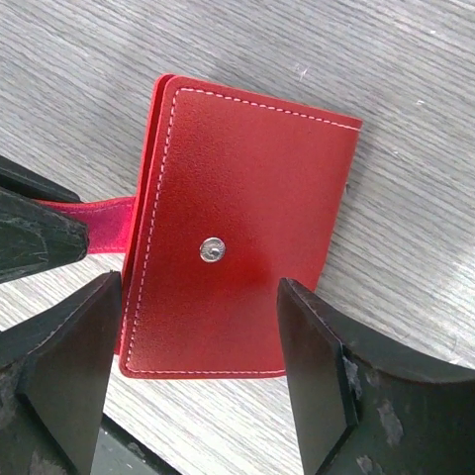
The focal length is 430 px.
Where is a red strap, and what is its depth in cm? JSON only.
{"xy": [106, 215], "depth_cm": 13.8}
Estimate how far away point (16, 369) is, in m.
0.07
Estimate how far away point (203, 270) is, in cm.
14.7
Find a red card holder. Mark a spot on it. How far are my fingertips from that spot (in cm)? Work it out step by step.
Where the fingertips would meet: at (194, 287), depth: about 14.9 cm
Red card holder: at (248, 152), depth: about 13.9 cm
Ahead = object depth - fingertip depth = 13.9 - 14.9 = -1.0 cm
Right of the fingertips: about 1.8 cm
Down from the fingertips: about -4.5 cm
Distance = sqrt(ahead^2 + right^2 + down^2) = sqrt((-1.0)^2 + 1.8^2 + (-4.5)^2) = 4.9 cm
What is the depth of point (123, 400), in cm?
22.5
